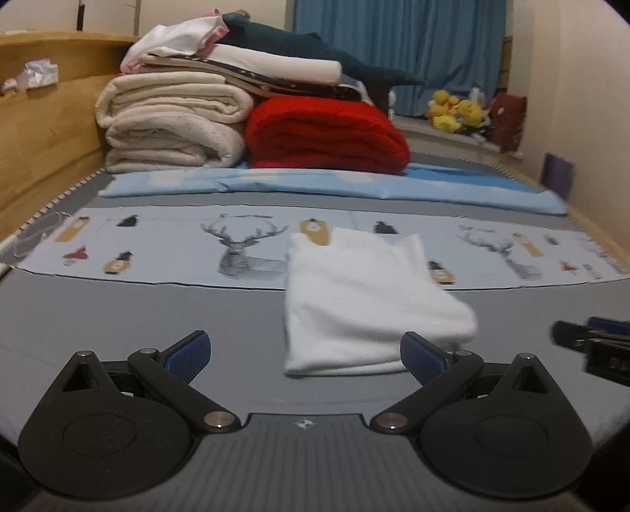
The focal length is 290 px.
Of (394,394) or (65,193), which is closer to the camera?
(394,394)

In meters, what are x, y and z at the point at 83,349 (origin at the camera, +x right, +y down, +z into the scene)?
(-0.326, 0.126, 0.323)

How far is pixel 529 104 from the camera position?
1191 millimetres

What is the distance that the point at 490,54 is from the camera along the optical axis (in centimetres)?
153.9

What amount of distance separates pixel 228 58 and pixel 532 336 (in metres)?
1.21

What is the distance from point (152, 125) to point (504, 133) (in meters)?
1.81

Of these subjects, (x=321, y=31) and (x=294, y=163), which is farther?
(x=321, y=31)

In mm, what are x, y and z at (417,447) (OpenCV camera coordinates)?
(24, 39, 51)

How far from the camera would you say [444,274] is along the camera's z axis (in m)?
0.54

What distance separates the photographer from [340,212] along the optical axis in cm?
73.9

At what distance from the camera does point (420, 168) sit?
114.3 centimetres

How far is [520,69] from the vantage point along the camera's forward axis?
1180 millimetres

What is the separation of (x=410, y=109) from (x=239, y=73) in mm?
1543

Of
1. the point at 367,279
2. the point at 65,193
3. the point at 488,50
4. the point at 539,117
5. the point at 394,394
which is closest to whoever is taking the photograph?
the point at 394,394

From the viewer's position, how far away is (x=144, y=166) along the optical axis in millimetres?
938

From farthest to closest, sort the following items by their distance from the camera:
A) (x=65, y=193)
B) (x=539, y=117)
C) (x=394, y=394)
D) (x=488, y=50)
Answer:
(x=488, y=50)
(x=539, y=117)
(x=65, y=193)
(x=394, y=394)

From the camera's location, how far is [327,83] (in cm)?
90.3

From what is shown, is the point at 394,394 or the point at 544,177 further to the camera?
the point at 544,177

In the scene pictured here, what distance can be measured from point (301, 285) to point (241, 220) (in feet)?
1.07

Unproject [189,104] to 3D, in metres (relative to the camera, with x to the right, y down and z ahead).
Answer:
(-0.412, -0.555, 0.860)

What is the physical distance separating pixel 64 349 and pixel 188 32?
1067 millimetres

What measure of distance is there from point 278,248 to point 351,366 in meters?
0.30

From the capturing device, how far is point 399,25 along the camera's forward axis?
5.036 ft
